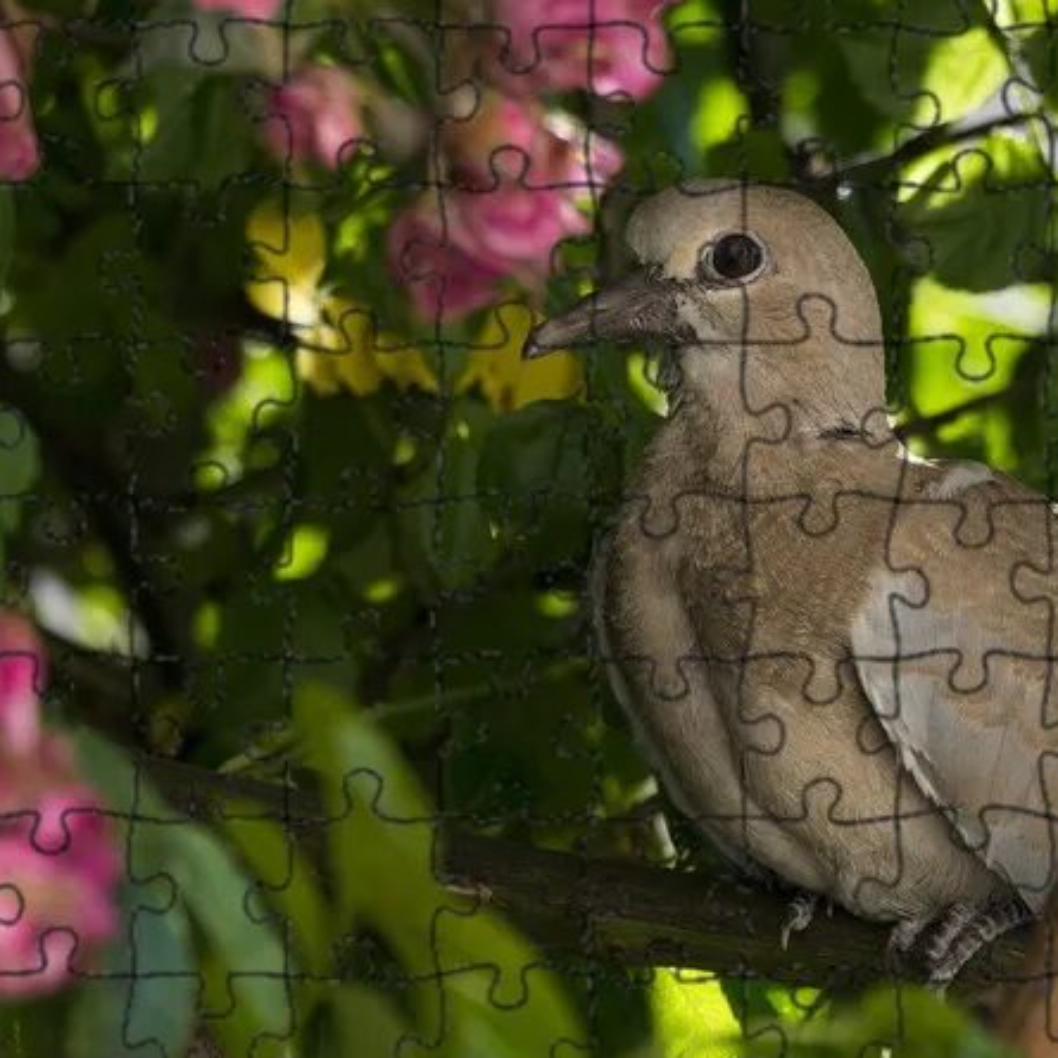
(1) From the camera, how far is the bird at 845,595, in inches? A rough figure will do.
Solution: About 46 in.
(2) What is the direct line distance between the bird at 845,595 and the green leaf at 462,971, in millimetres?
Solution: Close to 287 mm.
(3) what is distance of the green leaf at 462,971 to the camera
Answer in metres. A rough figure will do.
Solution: I'd estimate 0.90 m.
